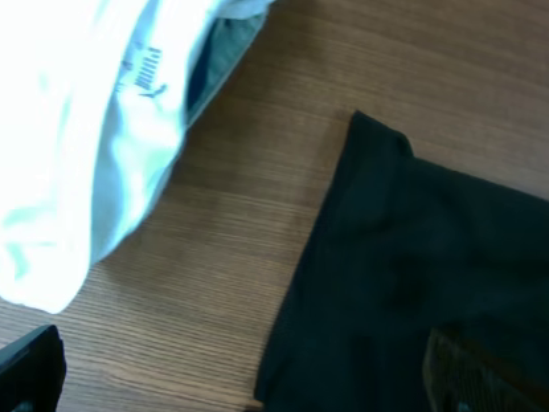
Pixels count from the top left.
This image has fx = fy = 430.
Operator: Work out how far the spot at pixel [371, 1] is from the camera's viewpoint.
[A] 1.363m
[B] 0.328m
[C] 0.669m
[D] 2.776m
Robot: B
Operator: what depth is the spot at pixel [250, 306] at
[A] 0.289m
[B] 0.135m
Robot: A
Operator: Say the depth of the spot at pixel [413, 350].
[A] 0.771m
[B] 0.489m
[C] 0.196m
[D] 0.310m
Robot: D
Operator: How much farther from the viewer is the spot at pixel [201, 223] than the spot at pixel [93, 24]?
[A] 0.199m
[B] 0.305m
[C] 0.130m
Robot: C
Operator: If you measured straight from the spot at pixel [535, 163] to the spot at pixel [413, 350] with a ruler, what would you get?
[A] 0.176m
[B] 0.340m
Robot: A
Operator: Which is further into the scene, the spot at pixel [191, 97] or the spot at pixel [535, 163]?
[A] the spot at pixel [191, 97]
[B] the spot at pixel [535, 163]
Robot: B
